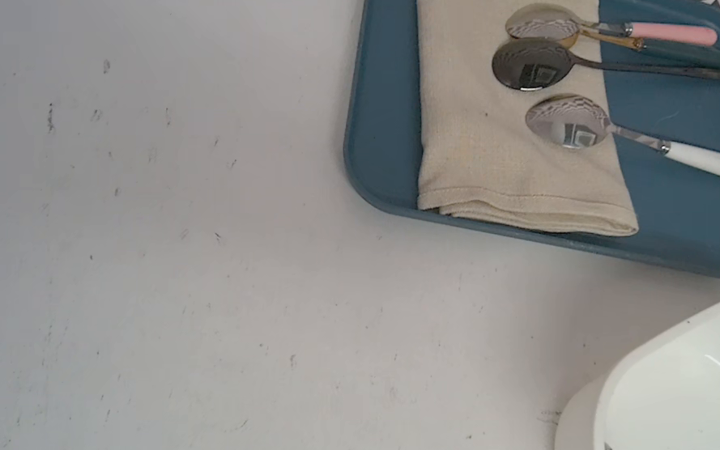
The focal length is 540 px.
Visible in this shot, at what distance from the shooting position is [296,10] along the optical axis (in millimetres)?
380

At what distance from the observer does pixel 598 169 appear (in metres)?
0.356

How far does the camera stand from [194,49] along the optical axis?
0.354 meters

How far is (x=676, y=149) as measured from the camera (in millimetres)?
382

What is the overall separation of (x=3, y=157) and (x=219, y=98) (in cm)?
12.3

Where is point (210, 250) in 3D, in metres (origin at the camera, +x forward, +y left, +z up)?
(0.309, 0.084, -0.014)

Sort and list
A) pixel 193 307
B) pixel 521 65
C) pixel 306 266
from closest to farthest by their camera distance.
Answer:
pixel 193 307 < pixel 306 266 < pixel 521 65

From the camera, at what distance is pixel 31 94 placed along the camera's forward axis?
32.1 centimetres

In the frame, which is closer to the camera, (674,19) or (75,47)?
(75,47)

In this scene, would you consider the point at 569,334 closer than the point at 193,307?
No

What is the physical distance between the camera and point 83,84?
1.083 feet

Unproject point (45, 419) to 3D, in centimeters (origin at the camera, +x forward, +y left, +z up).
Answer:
(26.5, 15.1, -8.8)

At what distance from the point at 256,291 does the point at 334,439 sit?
0.085 meters

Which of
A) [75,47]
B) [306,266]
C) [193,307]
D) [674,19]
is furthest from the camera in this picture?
[674,19]

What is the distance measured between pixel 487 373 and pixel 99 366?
0.689ft

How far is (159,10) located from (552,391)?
335 mm

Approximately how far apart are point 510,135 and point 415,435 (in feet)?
0.597

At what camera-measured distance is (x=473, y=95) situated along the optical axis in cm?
35.6

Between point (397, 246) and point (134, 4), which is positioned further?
point (134, 4)

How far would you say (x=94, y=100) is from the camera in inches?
12.90

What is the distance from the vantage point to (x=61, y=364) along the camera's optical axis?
0.900 ft

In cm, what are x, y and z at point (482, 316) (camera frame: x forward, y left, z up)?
(32.7, -7.4, -5.2)

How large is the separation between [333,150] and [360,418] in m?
0.152
